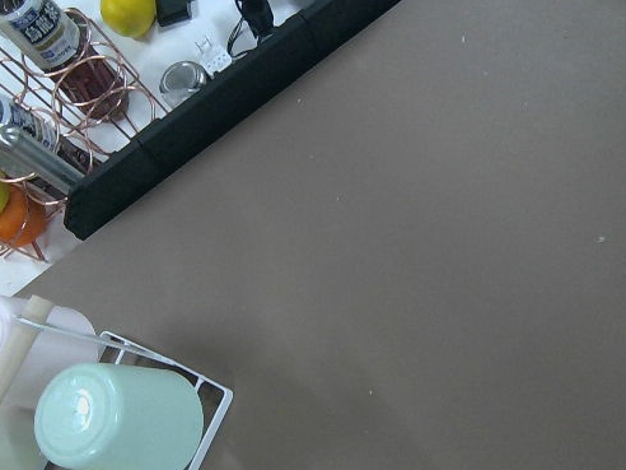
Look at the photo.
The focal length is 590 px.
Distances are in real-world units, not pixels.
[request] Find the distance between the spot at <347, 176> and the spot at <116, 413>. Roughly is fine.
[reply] Somewhere around 0.28 m.
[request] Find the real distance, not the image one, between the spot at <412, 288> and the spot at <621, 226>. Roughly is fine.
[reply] Looks like 0.17 m.
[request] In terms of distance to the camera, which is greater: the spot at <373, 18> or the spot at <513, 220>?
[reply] The spot at <373, 18>, by depth.
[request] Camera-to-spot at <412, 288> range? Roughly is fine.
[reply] 0.47 m or so.
